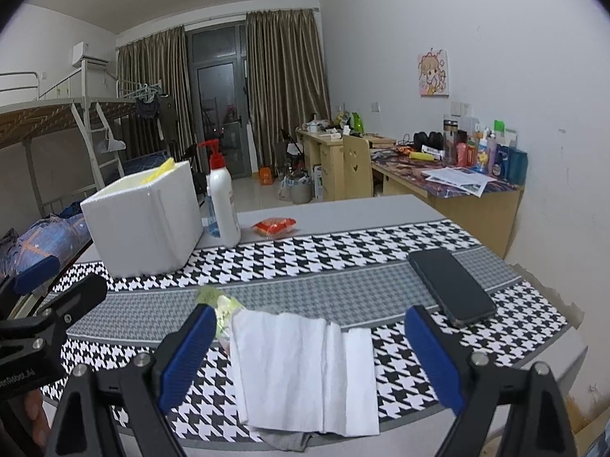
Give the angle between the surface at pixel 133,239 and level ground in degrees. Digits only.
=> 87
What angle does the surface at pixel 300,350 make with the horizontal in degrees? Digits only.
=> 23
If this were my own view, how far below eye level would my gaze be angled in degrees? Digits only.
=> 26
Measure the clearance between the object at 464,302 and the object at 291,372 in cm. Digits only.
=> 10.4
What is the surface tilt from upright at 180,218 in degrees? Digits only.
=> 0
